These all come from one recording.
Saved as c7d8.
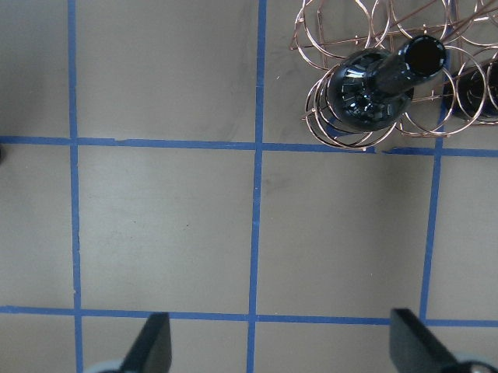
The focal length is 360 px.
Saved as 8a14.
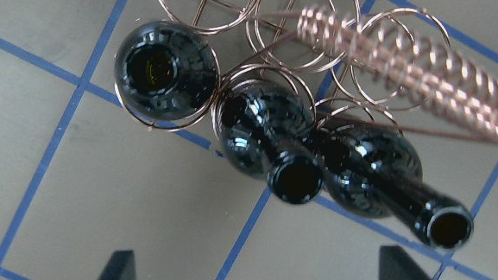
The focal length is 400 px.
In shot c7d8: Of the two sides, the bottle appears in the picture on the right.
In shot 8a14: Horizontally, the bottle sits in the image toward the left.
